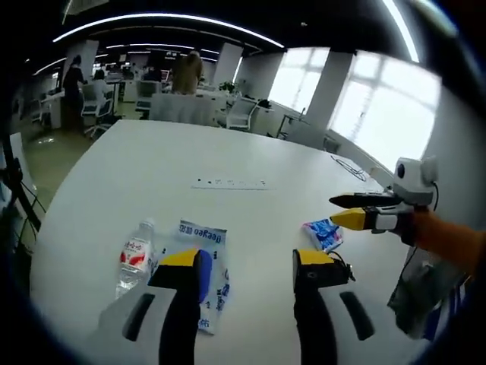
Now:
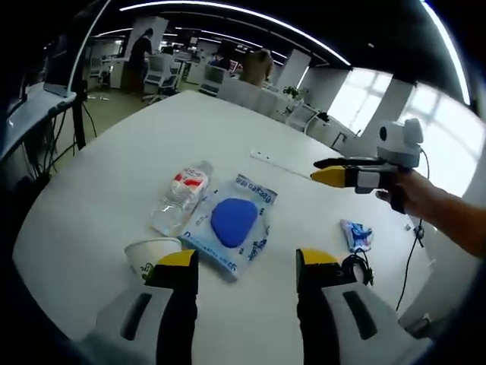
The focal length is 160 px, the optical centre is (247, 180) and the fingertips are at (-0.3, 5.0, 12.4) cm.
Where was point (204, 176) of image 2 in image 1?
[145, 246]
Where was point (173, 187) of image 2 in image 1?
[122, 270]
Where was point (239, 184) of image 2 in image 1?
[184, 232]
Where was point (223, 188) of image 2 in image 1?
[170, 244]
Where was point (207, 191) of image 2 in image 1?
[155, 255]
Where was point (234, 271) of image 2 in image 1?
[208, 327]
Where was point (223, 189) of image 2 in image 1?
[170, 245]
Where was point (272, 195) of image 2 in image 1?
[222, 233]
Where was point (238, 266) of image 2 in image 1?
[210, 321]
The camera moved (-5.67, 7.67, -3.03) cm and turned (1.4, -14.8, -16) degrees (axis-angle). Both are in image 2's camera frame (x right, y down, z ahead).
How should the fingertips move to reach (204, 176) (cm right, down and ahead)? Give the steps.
Match in image 1: (145, 246)
Lens distortion: too large to triangulate
Estimated depth ≈ 26.8 cm
Right of the camera ≈ -7.4 cm
Down from the camera ≈ -0.6 cm
Offset = (right, down, depth) - fingertips = (-7.4, -0.6, 26.8) - (-0.3, 5.0, 12.4) = (-7.1, -5.6, 14.4) cm
Between the fingers? no
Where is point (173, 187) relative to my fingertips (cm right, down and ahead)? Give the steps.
Match in image 1: (122, 270)
Lens distortion: too large to triangulate
Estimated depth ≈ 22.1 cm
Right of the camera ≈ -11.1 cm
Down from the camera ≈ 1.0 cm
Offset = (right, down, depth) - fingertips = (-11.1, 1.0, 22.1) - (-0.3, 5.0, 12.4) = (-10.8, -4.0, 9.7) cm
Between the fingers? no
